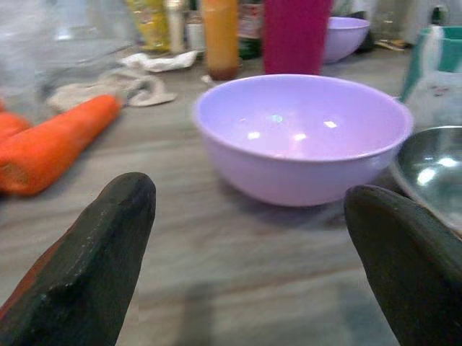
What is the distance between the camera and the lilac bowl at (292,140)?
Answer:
~246 millimeters
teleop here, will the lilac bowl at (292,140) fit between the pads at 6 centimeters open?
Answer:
no
